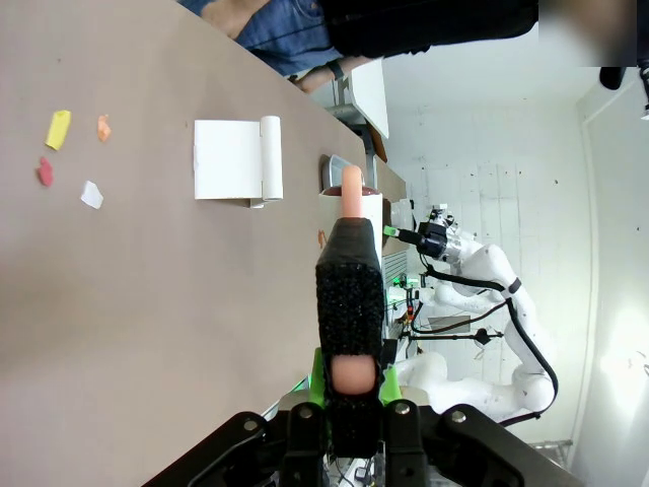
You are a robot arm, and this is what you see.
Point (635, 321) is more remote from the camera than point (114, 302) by 6.4 ft.
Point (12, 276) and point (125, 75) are 0.8 ft apart.
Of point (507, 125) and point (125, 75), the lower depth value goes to point (125, 75).
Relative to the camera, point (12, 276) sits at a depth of 0.7 ft.
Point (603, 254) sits 9.7 ft from the camera.
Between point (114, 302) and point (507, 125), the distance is 13.3 ft.
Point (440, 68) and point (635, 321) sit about 9.5 ft from each other.
